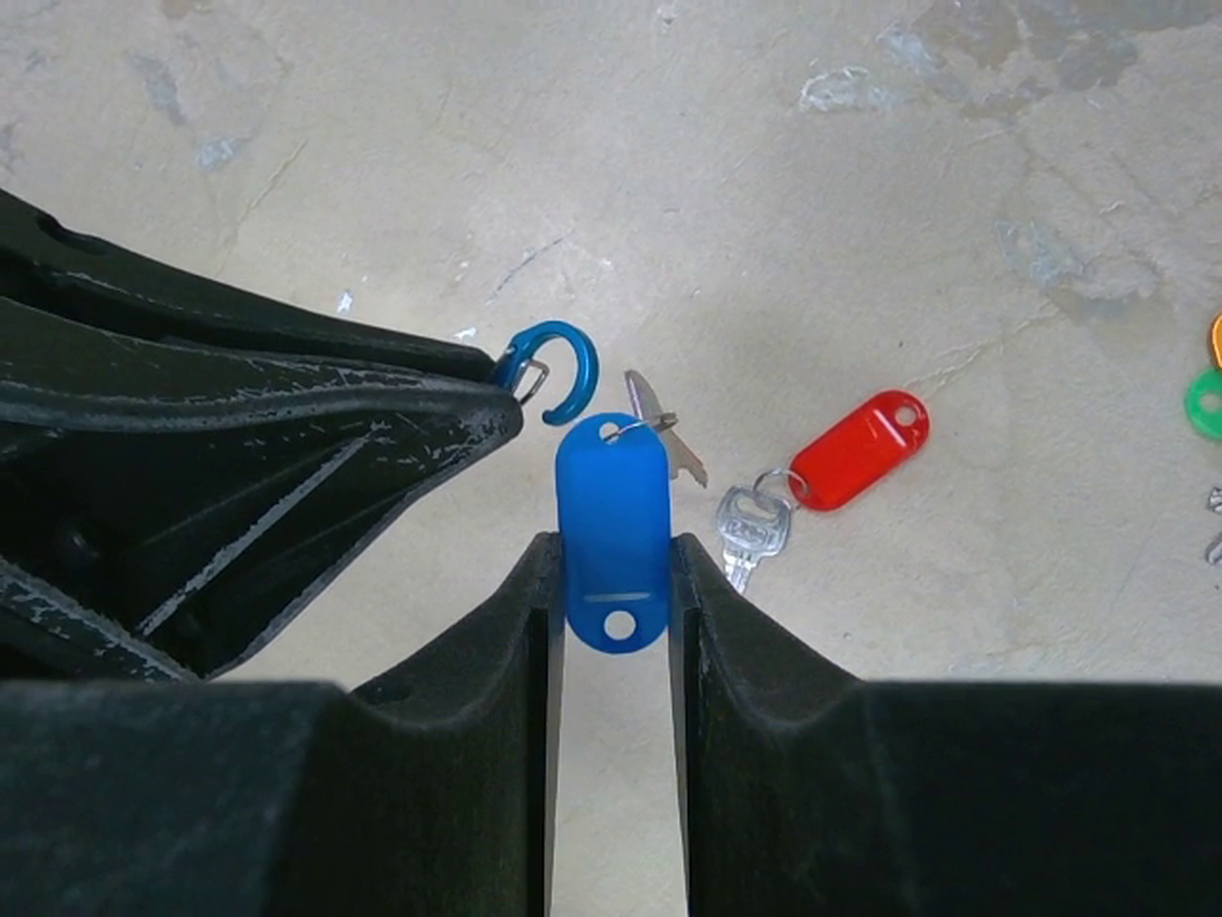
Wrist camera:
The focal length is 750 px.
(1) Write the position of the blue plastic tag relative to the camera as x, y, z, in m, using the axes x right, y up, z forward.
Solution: (-0.002, -0.003, 0.145)
